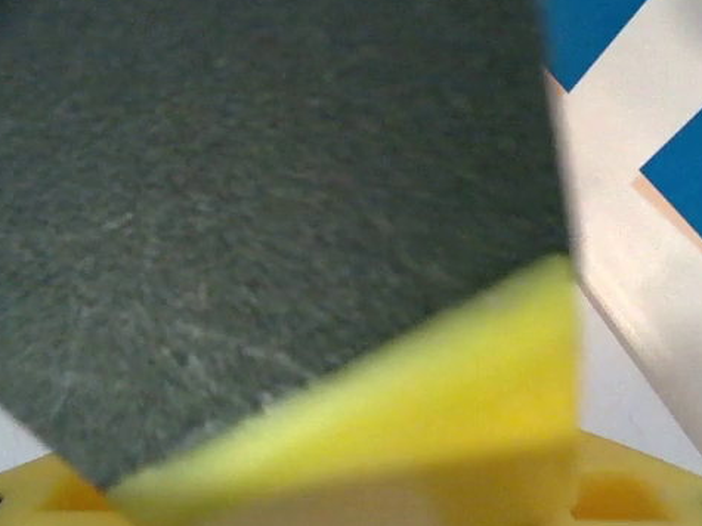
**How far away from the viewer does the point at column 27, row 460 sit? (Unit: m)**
0.306 m

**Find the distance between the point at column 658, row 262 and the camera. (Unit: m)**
0.593 m

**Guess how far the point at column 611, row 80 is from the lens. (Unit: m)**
0.619 m

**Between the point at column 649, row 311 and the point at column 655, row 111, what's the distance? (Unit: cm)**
20.5 cm

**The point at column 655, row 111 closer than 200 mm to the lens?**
no

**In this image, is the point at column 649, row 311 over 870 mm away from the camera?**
no

